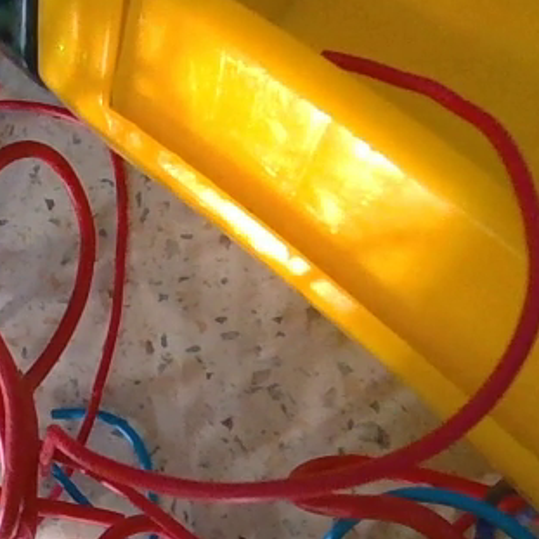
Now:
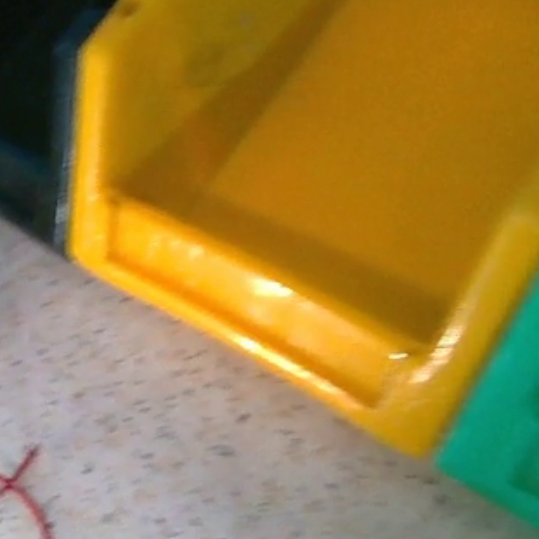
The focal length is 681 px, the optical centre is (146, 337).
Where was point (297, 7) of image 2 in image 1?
out of view
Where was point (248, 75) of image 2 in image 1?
out of view
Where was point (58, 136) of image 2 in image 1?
out of view
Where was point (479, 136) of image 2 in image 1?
out of view
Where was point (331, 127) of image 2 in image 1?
out of view
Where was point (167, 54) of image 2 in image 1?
out of view
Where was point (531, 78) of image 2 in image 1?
out of view
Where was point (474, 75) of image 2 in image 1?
out of view
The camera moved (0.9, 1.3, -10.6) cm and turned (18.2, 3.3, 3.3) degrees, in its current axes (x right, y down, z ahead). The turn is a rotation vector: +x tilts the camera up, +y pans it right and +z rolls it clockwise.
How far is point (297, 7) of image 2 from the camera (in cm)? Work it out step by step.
Match in image 1: out of view, so can't triangulate
Depth ≈ 23.5 cm
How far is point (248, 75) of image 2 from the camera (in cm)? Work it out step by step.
Match in image 1: out of view, so can't triangulate
Depth ≈ 23.0 cm
